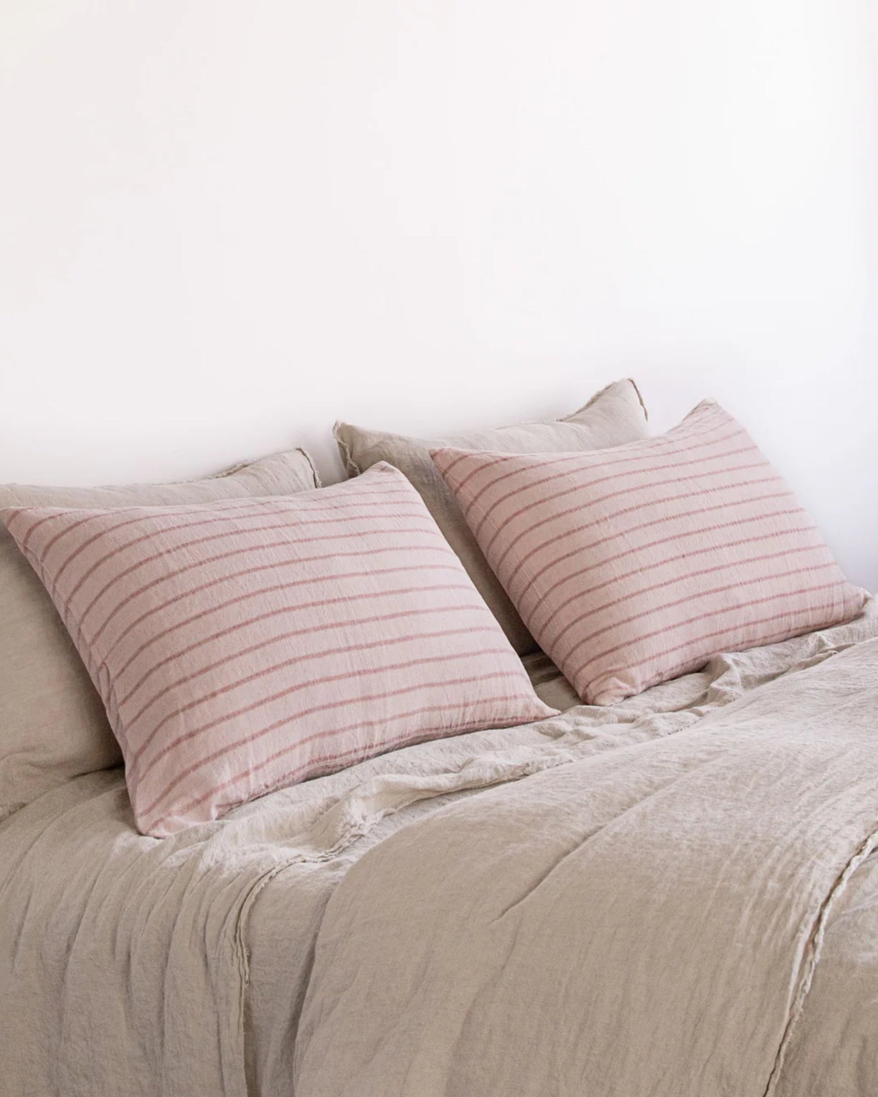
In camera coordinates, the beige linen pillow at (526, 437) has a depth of 321 cm.
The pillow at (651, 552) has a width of 62 cm.
